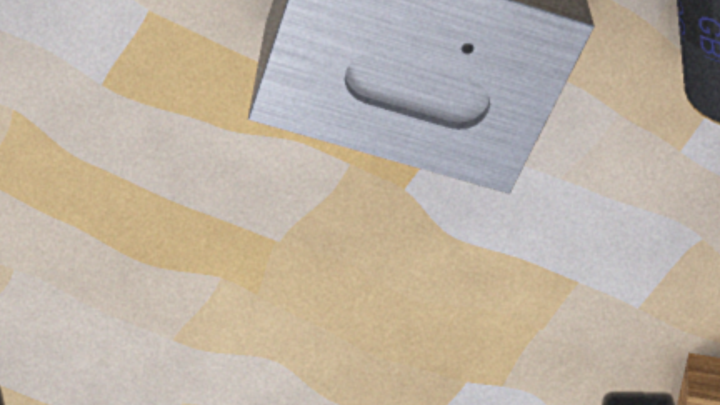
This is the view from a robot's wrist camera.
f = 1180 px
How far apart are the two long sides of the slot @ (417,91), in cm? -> Around 2.1 cm
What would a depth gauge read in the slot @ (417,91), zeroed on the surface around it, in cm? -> Around 0.5 cm
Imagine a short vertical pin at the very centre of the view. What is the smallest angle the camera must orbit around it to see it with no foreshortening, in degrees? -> Around 53°
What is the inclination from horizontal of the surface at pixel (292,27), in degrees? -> Around 0°
